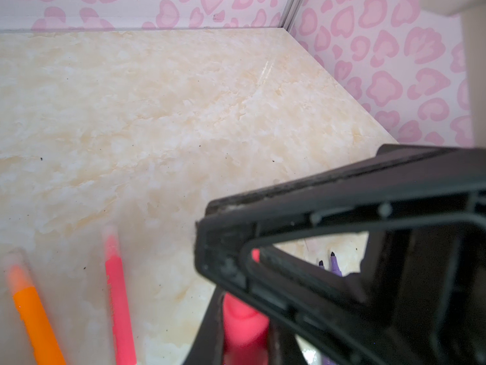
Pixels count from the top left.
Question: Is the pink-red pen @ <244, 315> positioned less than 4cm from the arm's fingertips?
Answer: yes

